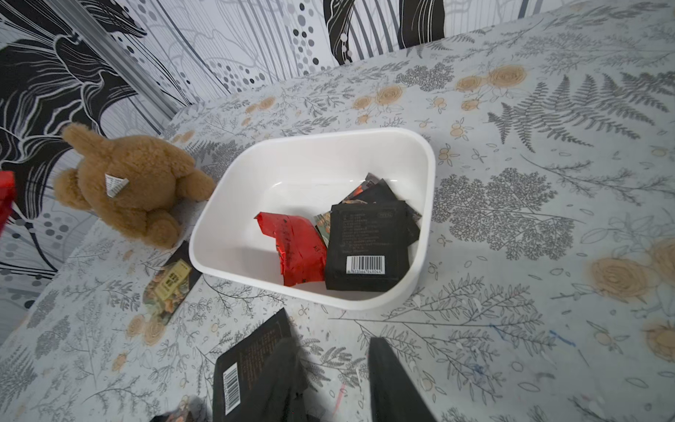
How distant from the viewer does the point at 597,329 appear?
16.9cm

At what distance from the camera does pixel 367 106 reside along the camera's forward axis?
0.379m

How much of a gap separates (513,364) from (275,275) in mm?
221

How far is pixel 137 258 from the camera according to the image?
395 millimetres

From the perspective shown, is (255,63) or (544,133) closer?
(544,133)

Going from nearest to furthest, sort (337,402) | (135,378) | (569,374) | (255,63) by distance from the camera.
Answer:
1. (569,374)
2. (337,402)
3. (135,378)
4. (255,63)

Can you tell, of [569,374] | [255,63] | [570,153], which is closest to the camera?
[569,374]

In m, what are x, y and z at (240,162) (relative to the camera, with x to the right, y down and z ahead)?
(-0.125, -0.058, 0.313)

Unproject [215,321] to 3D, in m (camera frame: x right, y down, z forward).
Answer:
(-0.140, 0.117, 0.280)

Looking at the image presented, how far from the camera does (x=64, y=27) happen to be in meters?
0.512

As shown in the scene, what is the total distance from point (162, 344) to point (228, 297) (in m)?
0.095

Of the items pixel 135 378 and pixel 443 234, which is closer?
pixel 443 234

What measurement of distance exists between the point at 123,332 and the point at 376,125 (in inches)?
16.98

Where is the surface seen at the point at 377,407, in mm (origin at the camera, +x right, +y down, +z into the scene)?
(13, 61, 83)

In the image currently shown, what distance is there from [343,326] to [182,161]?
0.325m

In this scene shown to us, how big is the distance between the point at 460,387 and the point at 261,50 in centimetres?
58.8

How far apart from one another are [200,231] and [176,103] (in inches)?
23.30

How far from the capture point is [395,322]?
21.4 centimetres

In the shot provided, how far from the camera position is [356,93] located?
407 millimetres

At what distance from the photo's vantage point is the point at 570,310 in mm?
179

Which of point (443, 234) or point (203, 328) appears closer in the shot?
point (443, 234)

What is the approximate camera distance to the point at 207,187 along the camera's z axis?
400 millimetres

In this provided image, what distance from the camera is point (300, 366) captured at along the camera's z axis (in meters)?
0.220
